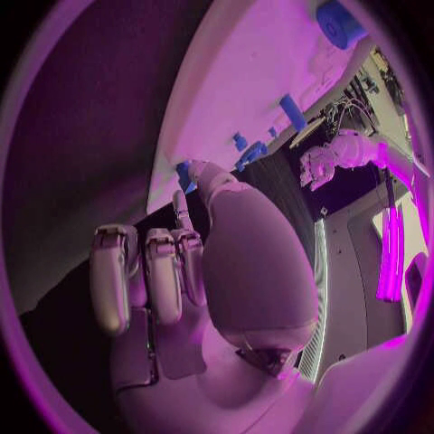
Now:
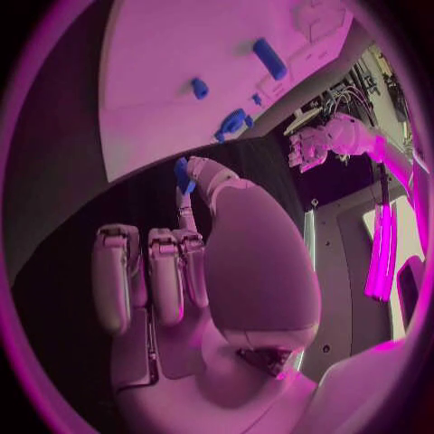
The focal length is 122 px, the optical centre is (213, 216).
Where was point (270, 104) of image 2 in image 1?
[281, 130]
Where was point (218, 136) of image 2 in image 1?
[237, 165]
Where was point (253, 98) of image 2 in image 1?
[269, 131]
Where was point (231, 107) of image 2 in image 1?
[252, 142]
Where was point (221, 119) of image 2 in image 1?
[242, 152]
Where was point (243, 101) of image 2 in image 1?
[261, 135]
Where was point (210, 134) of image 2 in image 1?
[231, 165]
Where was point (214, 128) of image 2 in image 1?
[236, 160]
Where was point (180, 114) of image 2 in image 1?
[215, 155]
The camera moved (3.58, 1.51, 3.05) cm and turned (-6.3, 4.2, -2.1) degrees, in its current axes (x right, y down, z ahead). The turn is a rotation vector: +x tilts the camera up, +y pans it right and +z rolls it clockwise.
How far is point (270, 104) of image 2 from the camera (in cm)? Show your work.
Match in image 1: (281, 130)
Lens distortion: too large to triangulate
Depth ≈ 26.3 cm
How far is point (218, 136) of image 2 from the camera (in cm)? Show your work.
Match in image 1: (237, 165)
Lens distortion: too large to triangulate
Depth ≈ 25.4 cm
